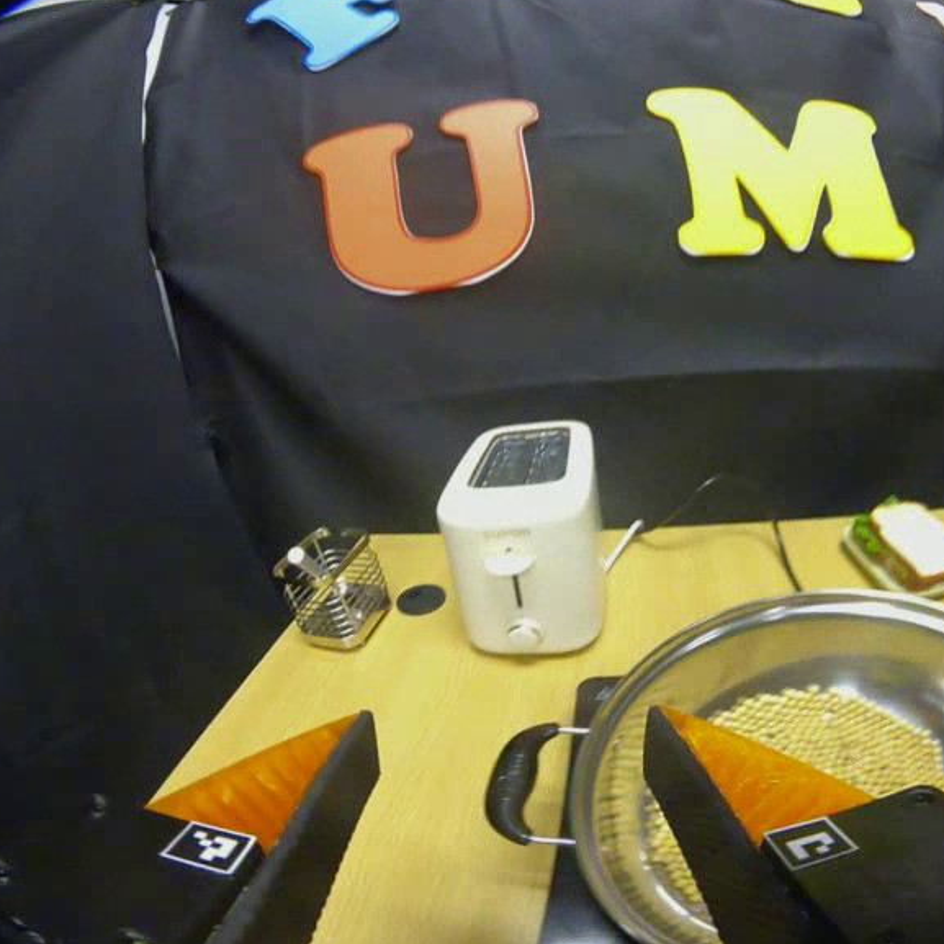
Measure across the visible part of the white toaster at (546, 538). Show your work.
Actual size ≈ 11.7 cm
Edges: (447, 550), (600, 532)
Apparent size = √((600 − 447)² + (550 − 532)²) = 154 px
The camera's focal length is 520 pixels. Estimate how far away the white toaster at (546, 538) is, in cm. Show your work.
Distance from the camera = focal length × actual size / apparent size = 520 × 11.7 / 154 = 39.5 cm
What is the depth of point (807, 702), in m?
0.265
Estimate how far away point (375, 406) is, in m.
0.649
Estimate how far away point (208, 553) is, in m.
0.670
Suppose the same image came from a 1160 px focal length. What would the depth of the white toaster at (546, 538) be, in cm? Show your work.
Distance from the camera = focal length × actual size / apparent size = 1160 × 11.7 / 154 = 88.1 cm
